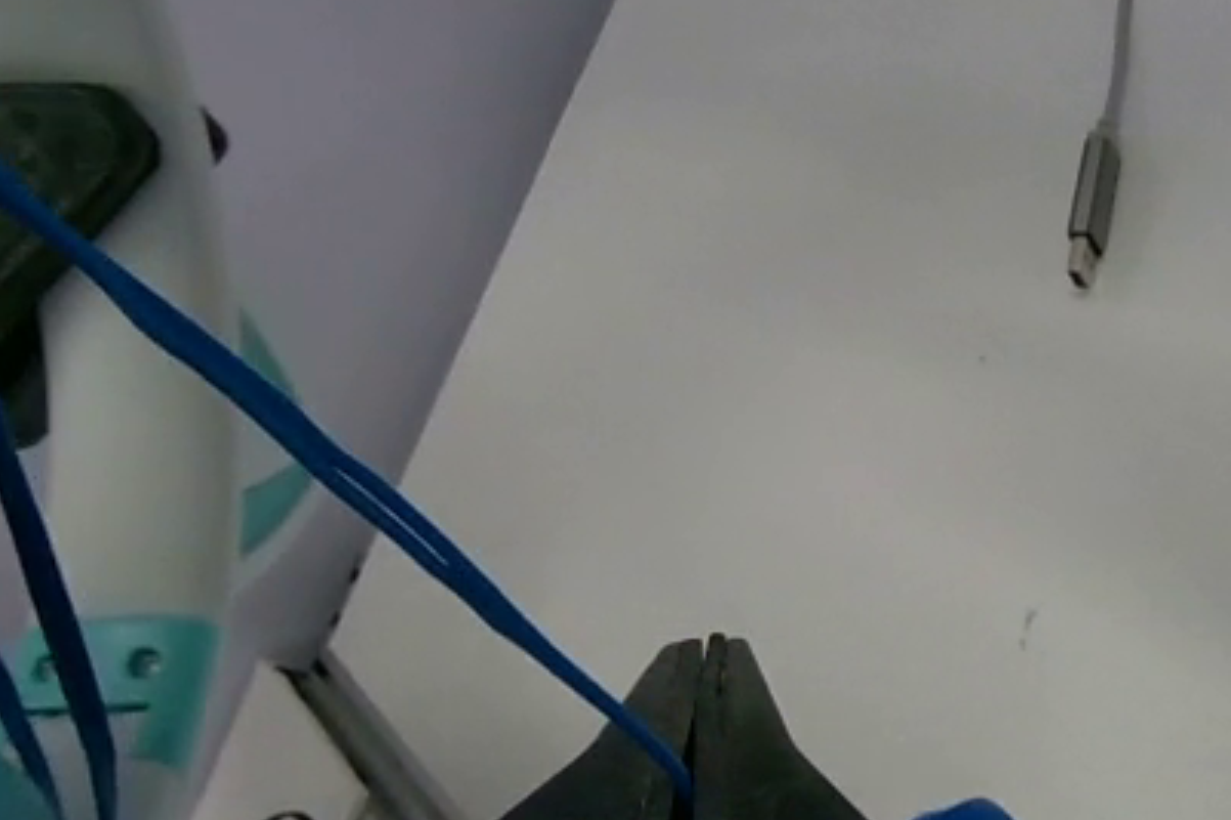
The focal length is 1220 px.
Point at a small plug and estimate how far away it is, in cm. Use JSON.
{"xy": [1091, 219], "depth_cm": 36.7}
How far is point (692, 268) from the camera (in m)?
0.538
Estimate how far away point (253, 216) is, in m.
0.670
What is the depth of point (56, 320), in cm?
17.7
